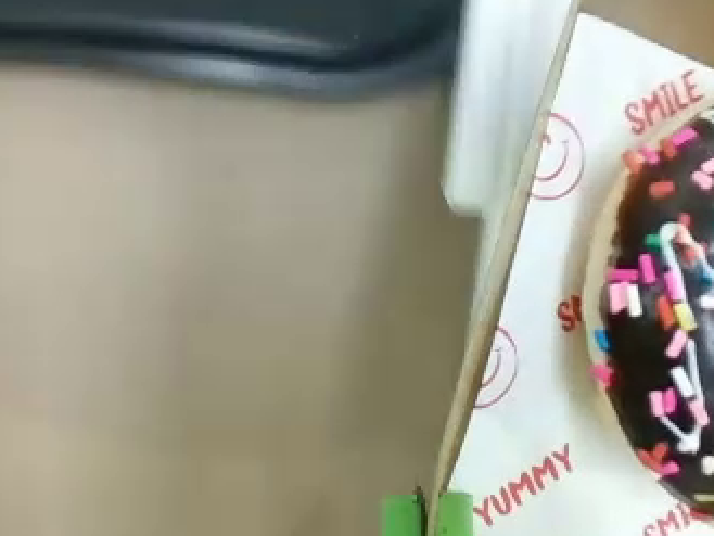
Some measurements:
- How far back from the lens is the point at (x=689, y=9)? Report lengths in cm. Number only.
= 14.4
- Tell me the distance between the camera and the point at (x=550, y=183). Report lengths in cm. Number only.
= 15.4
- closer to camera: the point at (x=634, y=350) or the point at (x=506, y=519)?
= point at (x=634, y=350)
- Quick one: depth of the point at (x=124, y=111)? Report lengths in cm. Number only.
= 22.5
- Estimate how far the point at (x=506, y=519) lies from the point at (x=550, y=183) in the physical scene. Report lengths in cm. Number only.
= 7.1
- Estimate the camera's range to the point at (x=291, y=237). Report lengths in cm. Number only.
= 23.7
- Is the point at (x=144, y=122) less than 11 cm out from the lens?
= no
